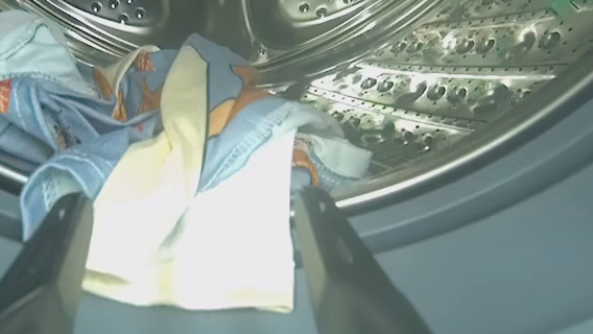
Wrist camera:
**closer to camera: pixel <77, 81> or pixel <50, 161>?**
Pixel <50, 161> is closer.

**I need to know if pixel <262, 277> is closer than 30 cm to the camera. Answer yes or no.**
yes

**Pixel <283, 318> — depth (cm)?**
Depth: 18.3 cm.

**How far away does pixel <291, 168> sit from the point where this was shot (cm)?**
22.2 cm from the camera.

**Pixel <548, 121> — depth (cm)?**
18.8 cm or so.

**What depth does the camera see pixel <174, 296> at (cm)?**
17.5 cm from the camera.

